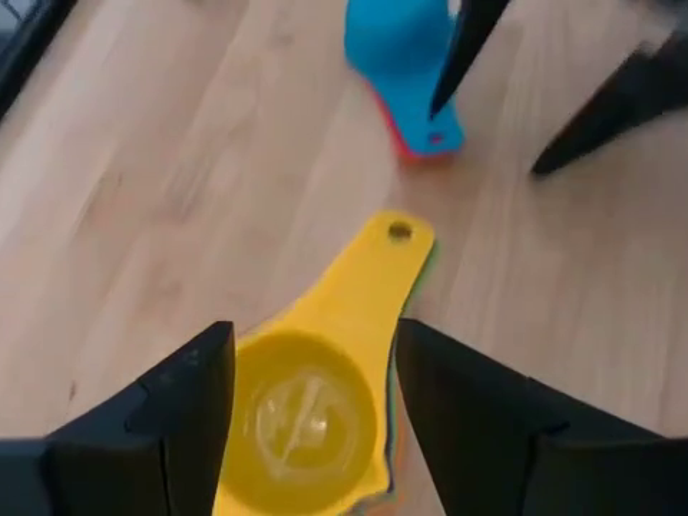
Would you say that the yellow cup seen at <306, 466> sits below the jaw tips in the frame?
Yes.
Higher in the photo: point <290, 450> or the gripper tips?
The gripper tips.
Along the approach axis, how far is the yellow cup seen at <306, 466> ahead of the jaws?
Roughly 4.5 centimeters.
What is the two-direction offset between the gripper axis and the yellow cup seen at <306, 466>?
Right by 0.1 centimeters, down by 8.0 centimeters.
